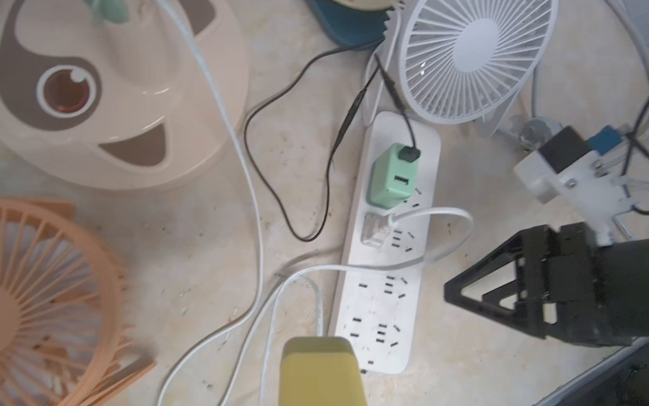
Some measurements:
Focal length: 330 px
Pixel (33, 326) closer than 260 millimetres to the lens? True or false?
True
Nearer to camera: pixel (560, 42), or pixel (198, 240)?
I'd say pixel (198, 240).
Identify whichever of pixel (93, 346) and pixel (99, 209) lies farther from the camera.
It would be pixel (99, 209).
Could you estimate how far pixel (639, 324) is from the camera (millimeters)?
It's about 182 millimetres away.
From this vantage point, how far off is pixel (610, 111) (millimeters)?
The depth is 452 millimetres.
